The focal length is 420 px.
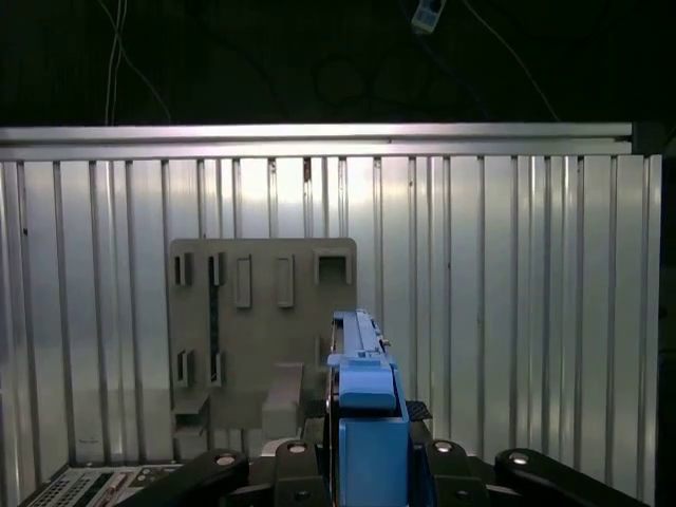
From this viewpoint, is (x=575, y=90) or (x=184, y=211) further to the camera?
(x=575, y=90)

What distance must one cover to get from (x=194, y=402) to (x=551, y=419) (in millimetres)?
419

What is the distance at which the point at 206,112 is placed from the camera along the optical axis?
49.30 inches

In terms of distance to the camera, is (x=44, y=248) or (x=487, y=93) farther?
(x=487, y=93)

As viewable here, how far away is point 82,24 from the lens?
123.2 cm

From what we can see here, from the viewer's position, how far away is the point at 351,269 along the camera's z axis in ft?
1.455

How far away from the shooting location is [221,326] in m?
0.471

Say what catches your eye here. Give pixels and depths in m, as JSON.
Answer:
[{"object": "disk", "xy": [364, 413], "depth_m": 0.130}]

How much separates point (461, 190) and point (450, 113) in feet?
2.972

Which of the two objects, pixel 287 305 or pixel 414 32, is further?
pixel 414 32

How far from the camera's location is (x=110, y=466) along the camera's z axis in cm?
47.8

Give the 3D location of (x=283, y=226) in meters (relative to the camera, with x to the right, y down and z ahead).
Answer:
(-0.059, -0.036, 0.477)

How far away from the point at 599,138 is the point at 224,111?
1.045m

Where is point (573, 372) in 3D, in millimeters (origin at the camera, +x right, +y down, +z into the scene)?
(286, 137, 499)

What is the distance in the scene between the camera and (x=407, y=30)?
1.267 m

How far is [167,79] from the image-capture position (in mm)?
1245

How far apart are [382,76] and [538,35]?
50.9 cm

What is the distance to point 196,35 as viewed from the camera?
1.243 m
